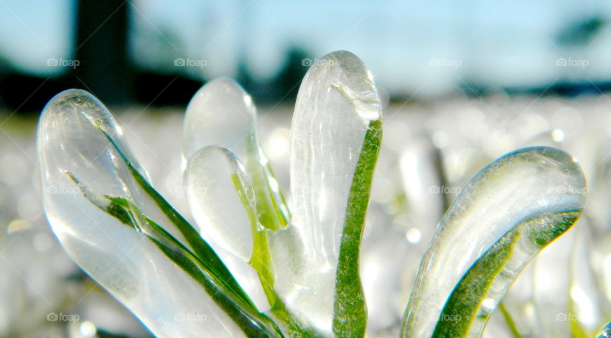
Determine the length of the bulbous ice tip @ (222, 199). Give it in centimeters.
about 1.4 centimeters
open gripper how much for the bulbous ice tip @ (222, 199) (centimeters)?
about 0.8 centimeters
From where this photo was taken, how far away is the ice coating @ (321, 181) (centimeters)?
about 11.6 centimeters
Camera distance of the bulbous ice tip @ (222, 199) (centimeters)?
about 11.6 centimeters
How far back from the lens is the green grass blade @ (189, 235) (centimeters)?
about 11.8 centimeters
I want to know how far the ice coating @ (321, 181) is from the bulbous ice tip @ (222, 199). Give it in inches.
about 0.5 inches
